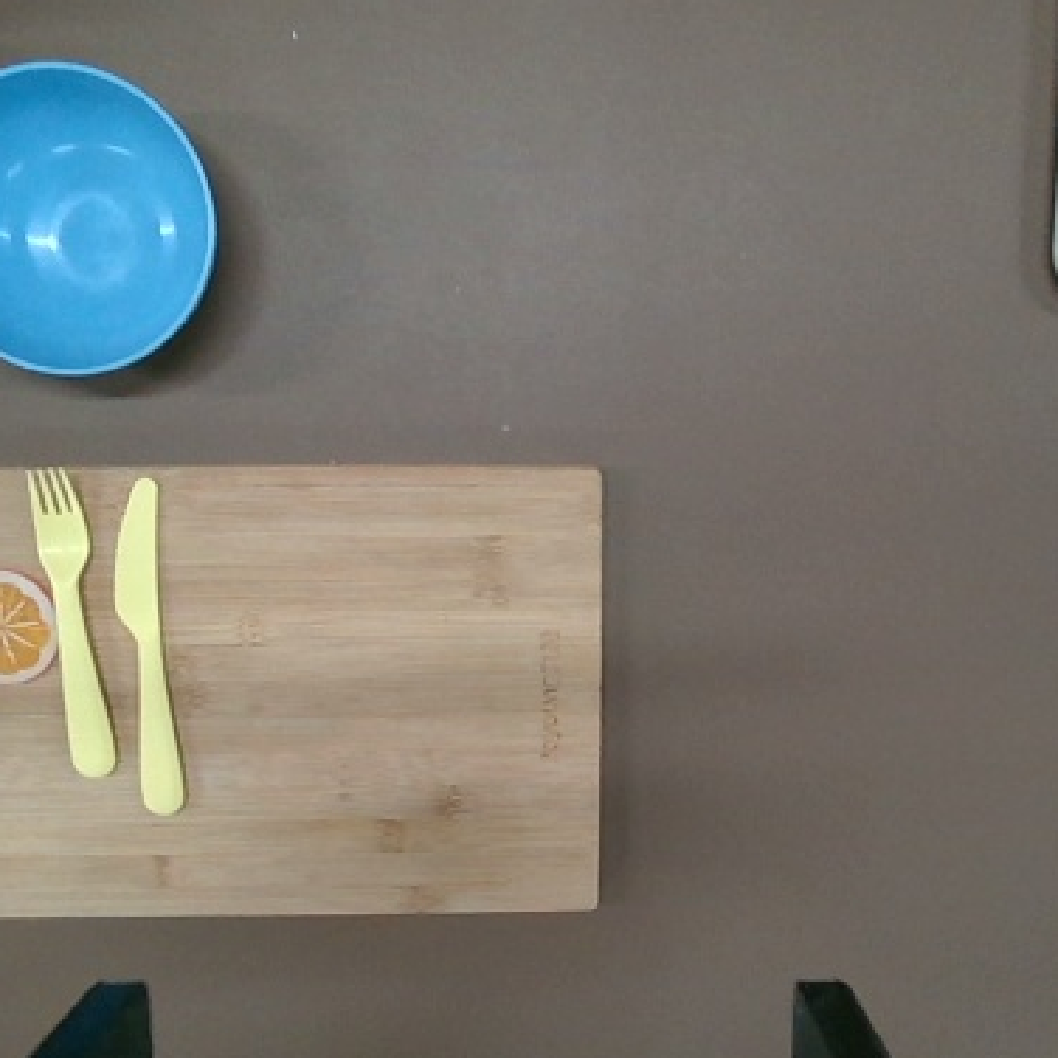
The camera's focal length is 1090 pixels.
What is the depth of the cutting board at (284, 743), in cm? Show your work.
True size ≈ 23.5 cm
Edges: (284, 468), (284, 913)
Apparent size = 913 - 468 = 445 px
Distance from the camera = focal length · true size / apparent size = 1090 · 23.5 / 445 = 57.6 cm
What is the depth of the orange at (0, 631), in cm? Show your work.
True size ≈ 5.6 cm
Edges: (0, 572), (0, 682)
Apparent size = 682 - 572 = 110 px
Distance from the camera = focal length · true size / apparent size = 1090 · 5.6 / 110 = 55.5 cm
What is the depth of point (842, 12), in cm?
53.3
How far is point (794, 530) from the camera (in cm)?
57.2
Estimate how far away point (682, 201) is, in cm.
54.4
